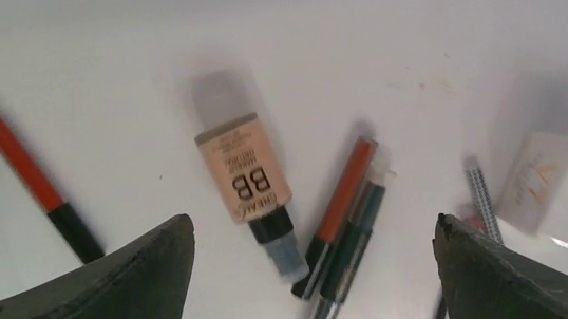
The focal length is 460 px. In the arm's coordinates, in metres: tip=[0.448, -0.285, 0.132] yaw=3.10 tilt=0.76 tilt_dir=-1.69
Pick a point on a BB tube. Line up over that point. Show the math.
BB tube: at (245, 175)
Going straight down, the gripper lands at: (298, 175)
Gap right in the picture ≈ -0.028 m
Gap up in the picture ≈ 0.005 m
Picture right, in the arm's axes = (cos(yaw), sin(yaw)) = (cos(3.10), sin(3.10)) = (-0.999, 0.042)
Picture up, in the arm's axes = (-sin(yaw), cos(yaw)) = (-0.042, -0.999)
Move = gap right × picture right + gap up × picture up = -0.028 × (-0.999, 0.042) + 0.005 × (-0.042, -0.999) = (0.028, -0.006) m
Goal = tip + move = (0.448, -0.285) + (0.028, -0.006) = (0.476, -0.291) m
Distance to move = √(0.028² + (-0.006)²) = 0.029 m
Lined up before moving (within 0.02 m)? 0.029 ≥ 0.02, so no
